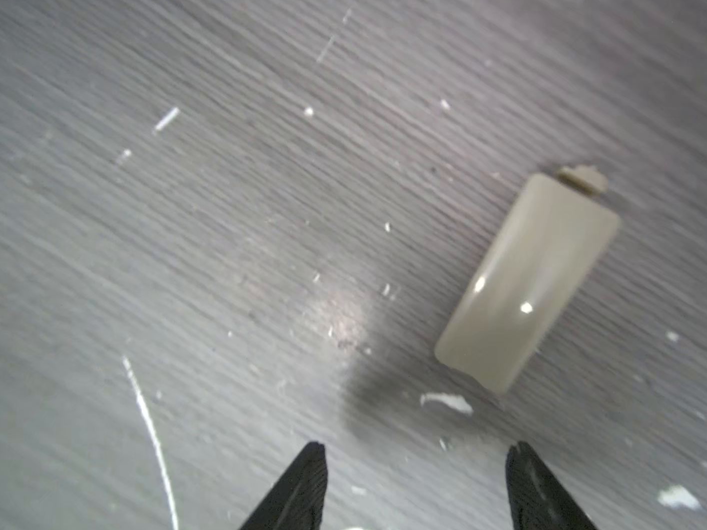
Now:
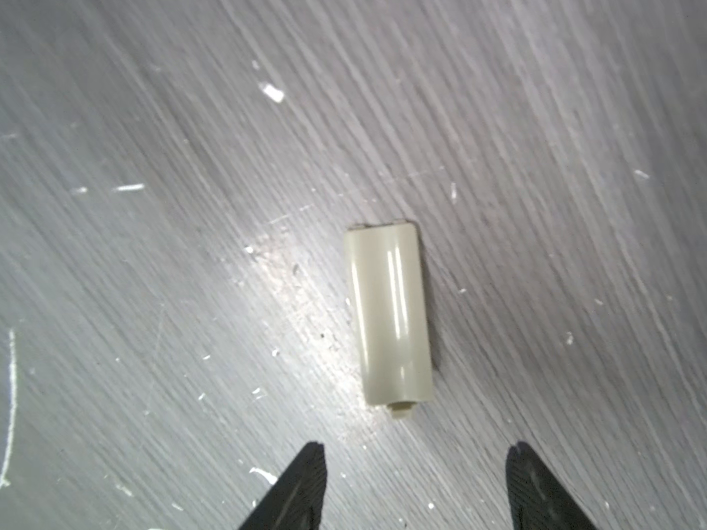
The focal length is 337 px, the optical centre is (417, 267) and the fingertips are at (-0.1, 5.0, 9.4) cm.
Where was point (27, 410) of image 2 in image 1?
[170, 443]
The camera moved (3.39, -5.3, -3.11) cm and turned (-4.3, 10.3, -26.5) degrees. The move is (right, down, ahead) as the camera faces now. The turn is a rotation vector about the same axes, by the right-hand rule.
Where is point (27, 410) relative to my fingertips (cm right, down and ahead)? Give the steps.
In image 1: (170, 443)
Lens distortion: small
With the camera's turn undone = (170, 443) rotated by (4.3, -10.3, 26.5) degrees = (11, 280)
Parallax in y = 280 - 410 = -130 px
Pixels from centre = 280 - 267 = 13 px
Depth = (focal length * move down - pixels from centre * move ahead) / parallax = (337 * (-5.3) - 13 * (-3.11)) / (-130) = (-1786.1 - (-40.43)) / (-130) = -1745.67 / (-130) = 13.4 cm
Right of the camera ~ -15.6 cm
Down from the camera ~ 5.4 cm
Offset = (right, down, depth) - fingertips = (-15.6, 5.4, 13.4) - (-0.1, 5.0, 9.4) = (-15.5, 0.4, 4.0) cm
Between the fingers? no
